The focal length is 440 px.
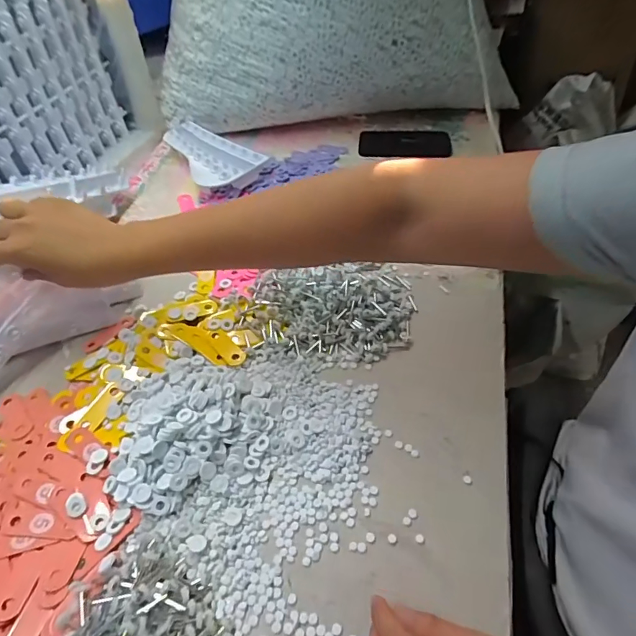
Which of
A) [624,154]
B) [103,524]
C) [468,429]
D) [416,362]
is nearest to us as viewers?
[624,154]

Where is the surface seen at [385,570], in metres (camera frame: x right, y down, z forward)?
(0.058, 0.213, 0.371)

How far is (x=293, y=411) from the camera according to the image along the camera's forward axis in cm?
46.8

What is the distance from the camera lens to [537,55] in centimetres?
111.9

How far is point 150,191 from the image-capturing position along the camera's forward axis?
0.768 meters

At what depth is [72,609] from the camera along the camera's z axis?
1.133 feet

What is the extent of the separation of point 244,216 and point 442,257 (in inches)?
6.78

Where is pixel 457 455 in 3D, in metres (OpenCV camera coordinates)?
(0.137, 0.136, 0.432)

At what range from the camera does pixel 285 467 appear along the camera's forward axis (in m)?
0.433

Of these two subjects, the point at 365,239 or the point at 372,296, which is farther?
the point at 372,296

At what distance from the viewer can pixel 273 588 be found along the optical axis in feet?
1.207

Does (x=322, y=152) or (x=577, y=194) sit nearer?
(x=577, y=194)

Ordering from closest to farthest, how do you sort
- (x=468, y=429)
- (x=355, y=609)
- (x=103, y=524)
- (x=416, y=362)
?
(x=355, y=609)
(x=103, y=524)
(x=468, y=429)
(x=416, y=362)

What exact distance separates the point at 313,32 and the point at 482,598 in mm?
759

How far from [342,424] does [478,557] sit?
167 millimetres

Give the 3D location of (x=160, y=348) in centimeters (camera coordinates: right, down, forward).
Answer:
(-18.6, 3.6, 51.9)

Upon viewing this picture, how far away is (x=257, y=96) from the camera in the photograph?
0.766m

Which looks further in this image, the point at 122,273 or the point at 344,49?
the point at 344,49

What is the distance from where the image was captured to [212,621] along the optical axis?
34.6 centimetres

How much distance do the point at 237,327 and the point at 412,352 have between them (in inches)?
8.48

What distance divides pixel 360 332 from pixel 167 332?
0.233m

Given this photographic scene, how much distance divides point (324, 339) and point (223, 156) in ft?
1.369

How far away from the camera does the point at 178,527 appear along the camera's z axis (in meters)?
0.393
